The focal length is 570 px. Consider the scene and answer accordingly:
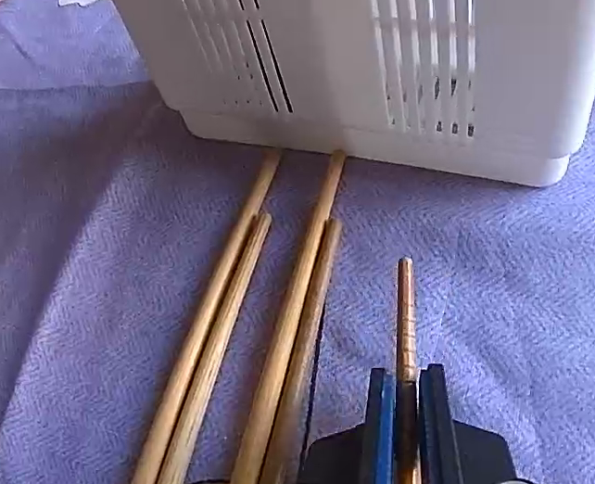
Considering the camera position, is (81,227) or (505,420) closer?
(505,420)

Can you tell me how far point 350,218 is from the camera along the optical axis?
6.53 inches

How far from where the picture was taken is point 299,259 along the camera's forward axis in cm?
15.9

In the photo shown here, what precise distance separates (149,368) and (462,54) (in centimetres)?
11.7

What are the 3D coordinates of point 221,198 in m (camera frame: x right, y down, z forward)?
(-0.024, -0.014, 0.182)

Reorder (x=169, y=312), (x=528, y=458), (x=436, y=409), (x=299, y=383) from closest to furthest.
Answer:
(x=436, y=409) → (x=528, y=458) → (x=299, y=383) → (x=169, y=312)

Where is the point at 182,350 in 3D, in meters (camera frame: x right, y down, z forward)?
(-0.032, 0.029, 0.151)

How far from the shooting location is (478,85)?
0.13 meters

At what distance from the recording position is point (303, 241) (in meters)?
0.16

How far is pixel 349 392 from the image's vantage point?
139 mm

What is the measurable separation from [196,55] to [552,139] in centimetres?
10.2

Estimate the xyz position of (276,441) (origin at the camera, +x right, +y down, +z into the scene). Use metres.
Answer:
(-0.006, 0.049, 0.135)

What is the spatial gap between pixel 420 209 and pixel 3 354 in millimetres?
143

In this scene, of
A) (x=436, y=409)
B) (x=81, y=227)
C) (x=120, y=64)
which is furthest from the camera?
(x=120, y=64)

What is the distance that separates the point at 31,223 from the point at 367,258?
12.8 cm

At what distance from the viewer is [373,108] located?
0.15 m

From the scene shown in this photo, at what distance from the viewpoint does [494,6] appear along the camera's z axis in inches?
4.23

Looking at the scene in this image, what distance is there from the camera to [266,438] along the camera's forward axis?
0.14 meters

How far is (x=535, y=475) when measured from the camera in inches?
4.58

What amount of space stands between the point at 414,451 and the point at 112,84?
19.5 cm

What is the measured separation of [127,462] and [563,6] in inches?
6.00

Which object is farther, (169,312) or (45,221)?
(45,221)

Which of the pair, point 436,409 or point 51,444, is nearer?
point 436,409
